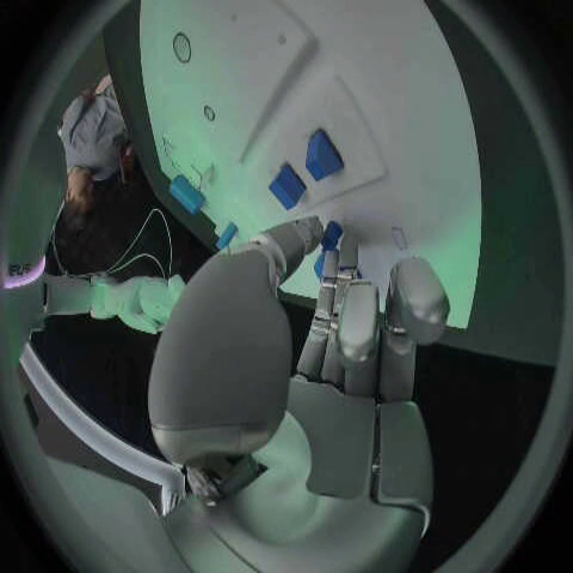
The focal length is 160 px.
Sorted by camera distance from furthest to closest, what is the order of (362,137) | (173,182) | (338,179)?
(173,182), (338,179), (362,137)

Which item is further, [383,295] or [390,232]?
[383,295]

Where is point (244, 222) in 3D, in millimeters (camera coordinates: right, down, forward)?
(-66, -77, 229)

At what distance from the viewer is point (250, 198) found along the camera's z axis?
0.572 feet

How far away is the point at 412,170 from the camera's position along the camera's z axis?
64mm

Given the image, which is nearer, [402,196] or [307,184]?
[402,196]

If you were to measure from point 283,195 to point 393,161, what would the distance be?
0.07 metres

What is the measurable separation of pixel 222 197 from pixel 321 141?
0.18m

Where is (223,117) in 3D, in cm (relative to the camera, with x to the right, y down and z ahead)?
(-5.0, -10.5, 9.4)

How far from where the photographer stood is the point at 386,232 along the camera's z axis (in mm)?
108

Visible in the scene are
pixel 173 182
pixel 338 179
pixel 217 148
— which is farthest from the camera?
pixel 173 182

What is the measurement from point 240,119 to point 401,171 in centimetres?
11.0

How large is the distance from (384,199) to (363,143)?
3.6 centimetres

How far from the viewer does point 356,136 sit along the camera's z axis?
0.07 m

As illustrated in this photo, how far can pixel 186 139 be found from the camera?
13.1 cm

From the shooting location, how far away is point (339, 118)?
6.3 cm

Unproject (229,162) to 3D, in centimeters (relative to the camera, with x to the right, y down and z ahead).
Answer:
(-5.9, -10.1, 14.1)

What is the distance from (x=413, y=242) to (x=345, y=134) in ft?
0.26

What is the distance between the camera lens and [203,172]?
157 mm

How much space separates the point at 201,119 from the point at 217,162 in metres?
0.05

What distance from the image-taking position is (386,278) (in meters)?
0.15

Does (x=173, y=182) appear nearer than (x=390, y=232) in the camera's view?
No

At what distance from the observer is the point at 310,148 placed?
0.251 ft
